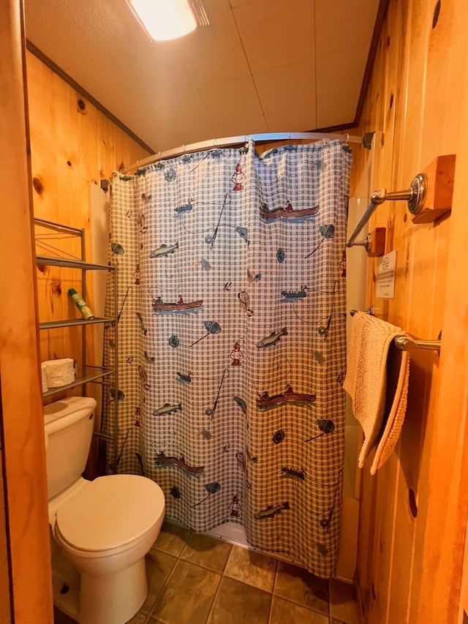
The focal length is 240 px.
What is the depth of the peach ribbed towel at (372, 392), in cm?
57.2
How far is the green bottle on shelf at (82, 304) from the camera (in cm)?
129.5
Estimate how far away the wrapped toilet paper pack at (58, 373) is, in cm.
110.4
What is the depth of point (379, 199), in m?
0.538
